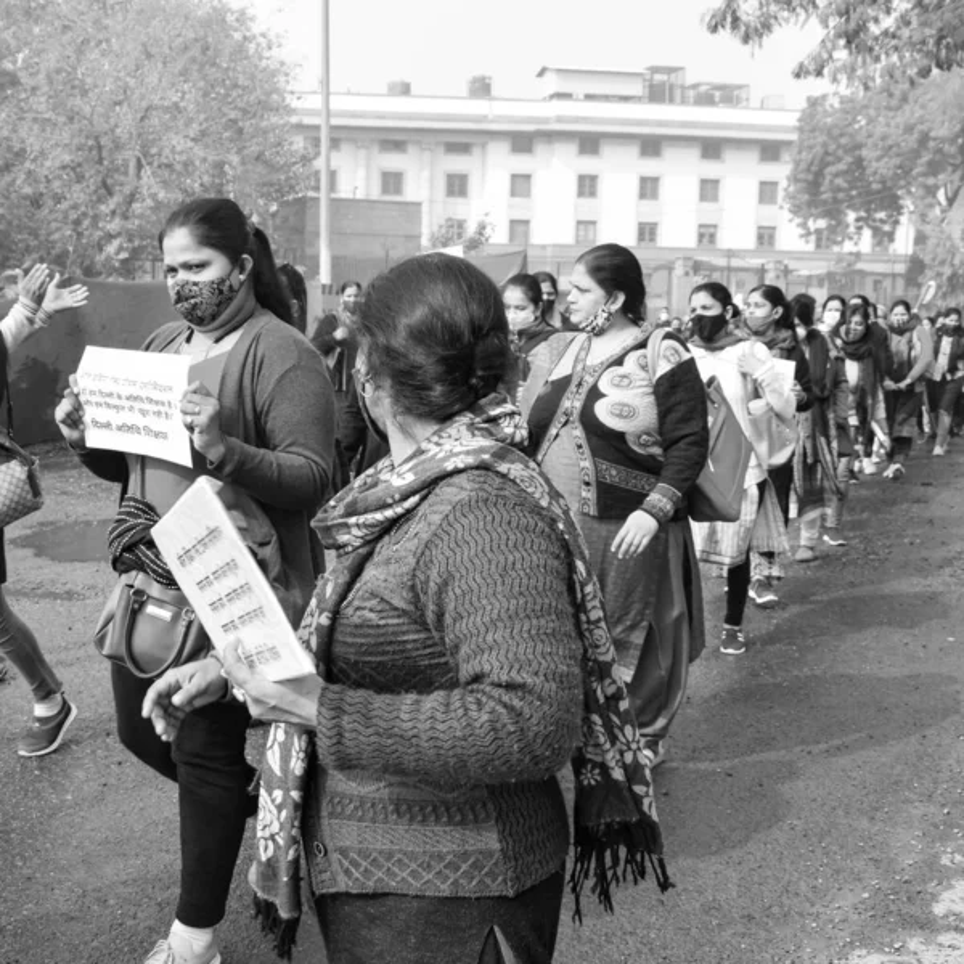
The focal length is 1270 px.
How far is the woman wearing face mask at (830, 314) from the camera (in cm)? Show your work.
Opposite edges: (838, 294), (826, 334)
Physical size ~ 36.8 cm
Apparent size = sqrt((838 - 826)**2 + (334 - 294)**2) = 42 px
Distance = focal length * physical size / apparent size = 1270 * 36.8 / 42 = 1112.8 cm
